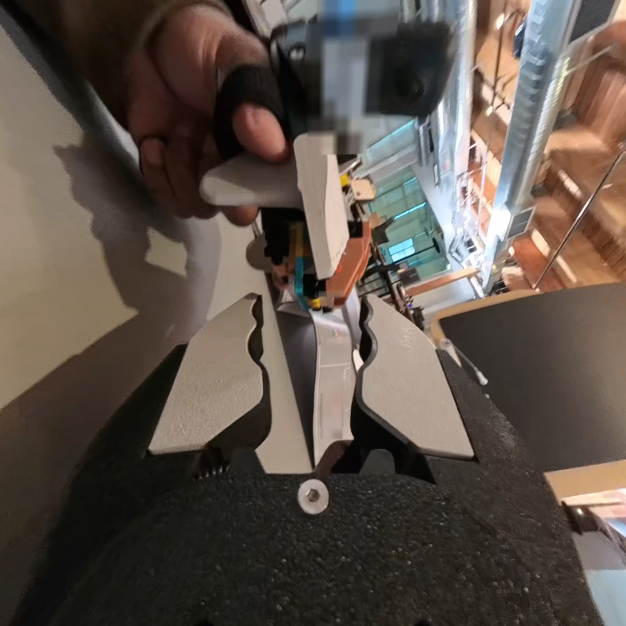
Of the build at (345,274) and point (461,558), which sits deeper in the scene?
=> The build at (345,274)
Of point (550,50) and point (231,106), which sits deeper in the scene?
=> Point (550,50)
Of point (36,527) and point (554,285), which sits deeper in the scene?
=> Point (554,285)
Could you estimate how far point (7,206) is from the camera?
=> Around 10.9 centimetres
